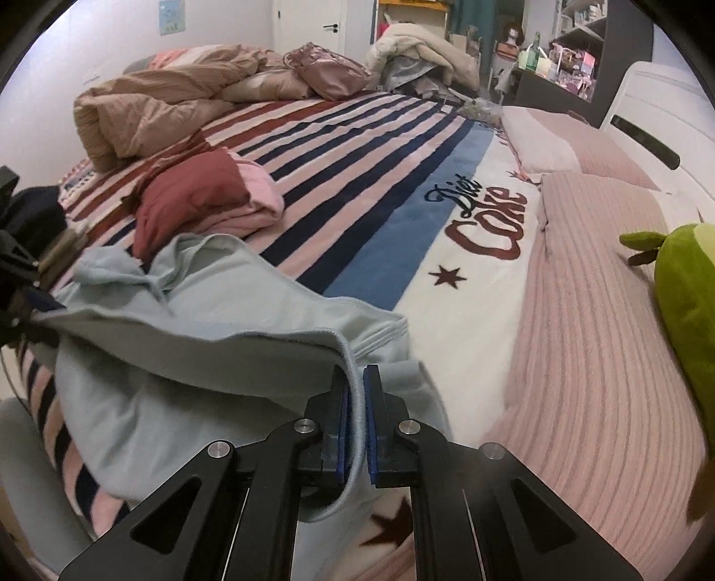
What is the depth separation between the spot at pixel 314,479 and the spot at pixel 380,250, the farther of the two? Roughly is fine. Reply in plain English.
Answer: Roughly 24 cm farther from the camera.
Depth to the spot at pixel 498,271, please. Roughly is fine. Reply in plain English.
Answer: 29 cm.
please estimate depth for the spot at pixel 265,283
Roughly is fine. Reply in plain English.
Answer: About 26 cm.
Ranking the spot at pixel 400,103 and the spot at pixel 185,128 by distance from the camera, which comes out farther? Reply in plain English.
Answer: It's the spot at pixel 400,103.
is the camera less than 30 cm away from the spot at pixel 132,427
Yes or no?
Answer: yes
